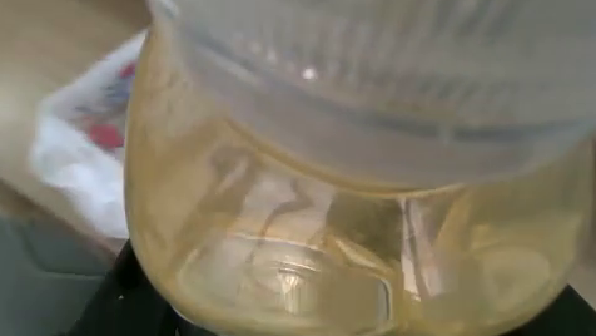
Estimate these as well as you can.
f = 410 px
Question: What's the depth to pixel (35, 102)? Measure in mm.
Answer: 485

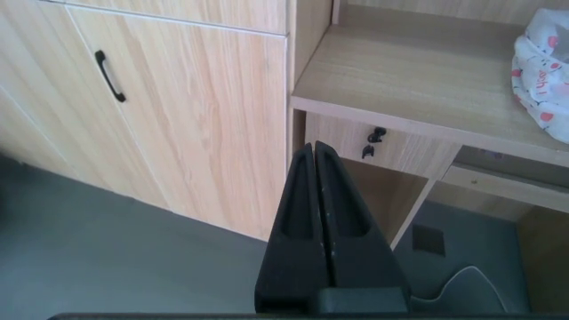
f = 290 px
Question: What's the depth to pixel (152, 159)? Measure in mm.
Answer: 786

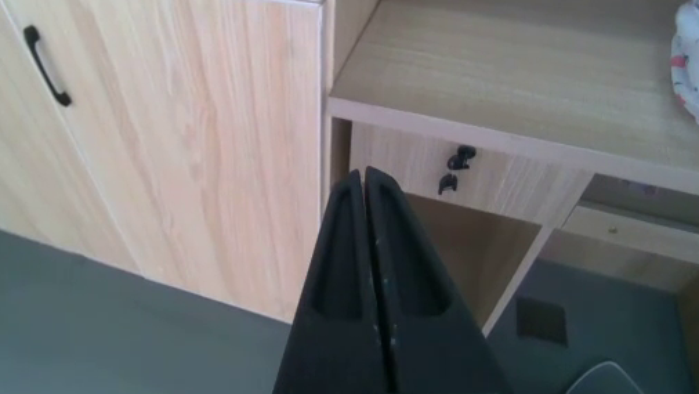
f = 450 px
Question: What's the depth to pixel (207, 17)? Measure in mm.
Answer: 480

